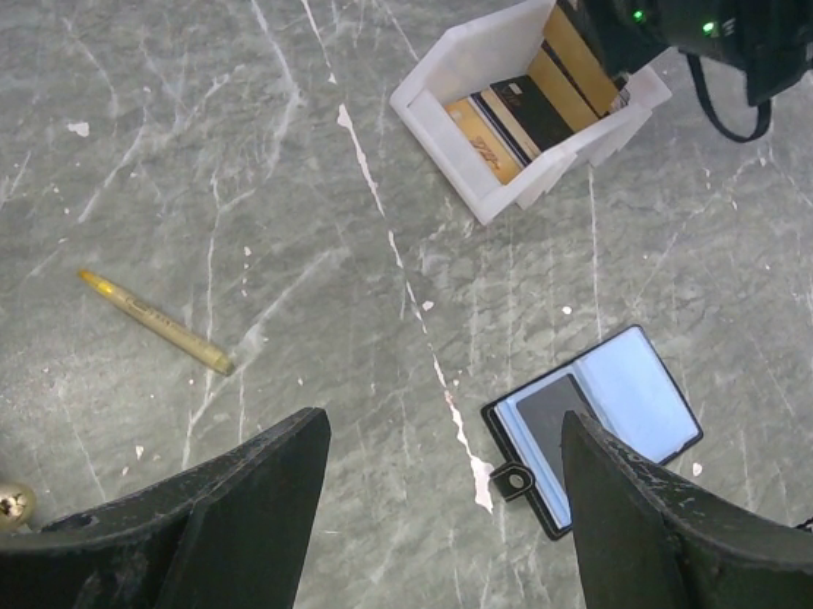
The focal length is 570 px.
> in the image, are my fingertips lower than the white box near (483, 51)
Yes.
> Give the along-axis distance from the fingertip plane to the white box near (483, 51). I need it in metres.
0.372 metres along the approach axis.
